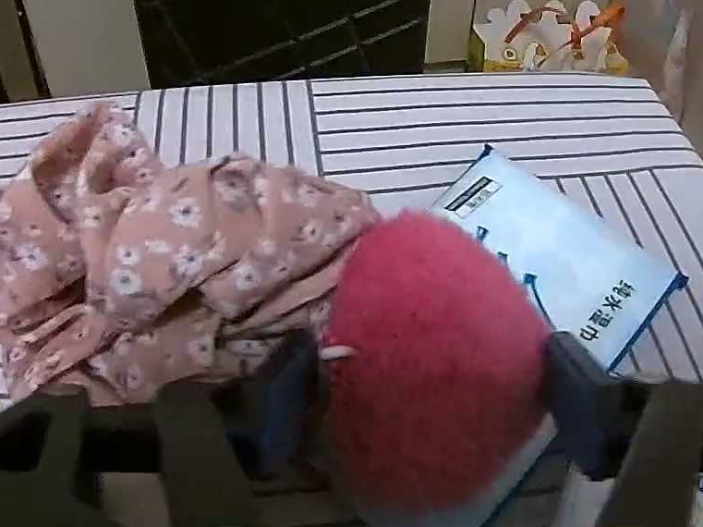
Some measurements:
Query: How far does the fluffy red plush ball extend at its longest in cm?
Result: 6.2
Query: 2 centimeters wide hole, the fluffy red plush ball pass or not
Result: No
Query: Estimate the camera's range to the fluffy red plush ball. Use cm.
Result: 12.9
